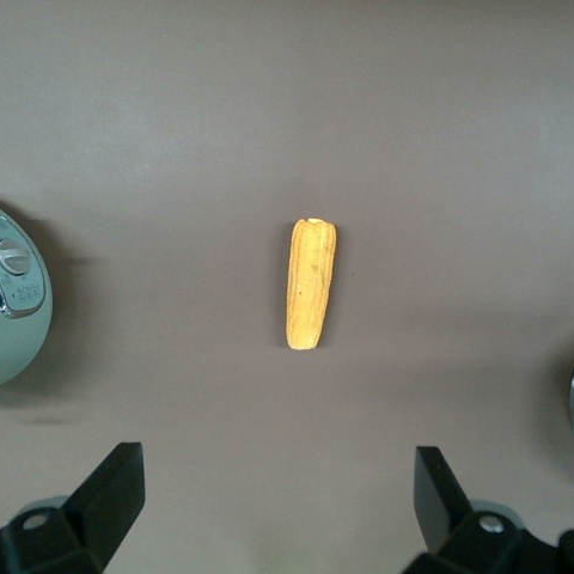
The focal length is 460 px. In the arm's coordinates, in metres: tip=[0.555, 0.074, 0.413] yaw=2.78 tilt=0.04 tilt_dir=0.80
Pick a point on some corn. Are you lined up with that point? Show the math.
Corn: pixel (312, 250)
Where the gripper would land: (306, 290)
Offset right in the image ≈ 0.007 m
Offset up in the image ≈ 0.046 m
Image right, in the arm's axes = (cos(yaw), sin(yaw)) = (cos(2.78), sin(2.78)) = (-0.935, 0.354)
Image up, in the arm's axes = (-sin(yaw), cos(yaw)) = (-0.354, -0.935)
Move = offset right × image right + offset up × image up = 0.007 × (-0.935, 0.354) + 0.046 × (-0.354, -0.935) = (-0.023, -0.041) m
New position = tip + move = (0.555, 0.074) + (-0.023, -0.041) = (0.532, 0.033) m
Length of the move = √((-0.023)² + (-0.041)²) = 0.047 m
Lined up (within 0.02 m)? 0.047 ≥ 0.02, so no
